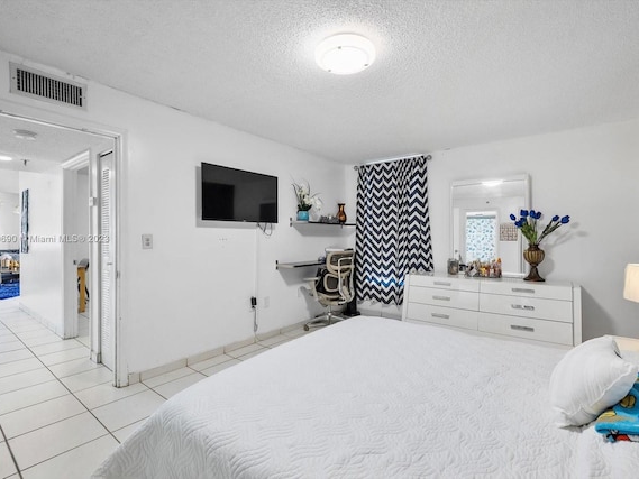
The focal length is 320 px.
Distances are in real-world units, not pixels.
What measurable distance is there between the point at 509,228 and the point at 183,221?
11.4 feet

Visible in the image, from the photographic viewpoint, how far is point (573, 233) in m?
3.26

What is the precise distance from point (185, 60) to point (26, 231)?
4478mm

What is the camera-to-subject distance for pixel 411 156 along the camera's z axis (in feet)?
14.1

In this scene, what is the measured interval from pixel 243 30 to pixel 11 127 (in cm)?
249

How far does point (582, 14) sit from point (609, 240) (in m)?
2.44

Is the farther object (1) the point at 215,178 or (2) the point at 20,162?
(2) the point at 20,162

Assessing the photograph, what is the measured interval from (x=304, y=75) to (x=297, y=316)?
290cm

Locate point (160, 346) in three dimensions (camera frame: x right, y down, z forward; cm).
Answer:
(-138, 92, 277)

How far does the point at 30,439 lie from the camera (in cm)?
190

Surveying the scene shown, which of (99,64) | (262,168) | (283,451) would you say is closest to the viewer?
(283,451)

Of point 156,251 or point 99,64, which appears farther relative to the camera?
point 156,251

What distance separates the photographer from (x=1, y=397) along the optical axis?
2381mm

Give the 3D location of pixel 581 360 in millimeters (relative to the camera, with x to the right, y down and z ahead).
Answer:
(945, 438, 1131)

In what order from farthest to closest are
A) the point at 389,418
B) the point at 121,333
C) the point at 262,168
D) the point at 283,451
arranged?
the point at 262,168, the point at 121,333, the point at 389,418, the point at 283,451

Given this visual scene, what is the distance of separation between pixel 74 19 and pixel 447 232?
3.88 meters

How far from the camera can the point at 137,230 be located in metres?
2.61

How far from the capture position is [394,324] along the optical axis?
2.23 metres

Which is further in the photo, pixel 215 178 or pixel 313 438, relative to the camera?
pixel 215 178

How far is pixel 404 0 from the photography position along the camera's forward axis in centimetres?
151

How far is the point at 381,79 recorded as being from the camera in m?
2.25

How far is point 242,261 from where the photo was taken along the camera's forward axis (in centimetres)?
346

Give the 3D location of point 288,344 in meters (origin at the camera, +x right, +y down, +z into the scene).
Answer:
(-0.18, 0.60, 1.80)
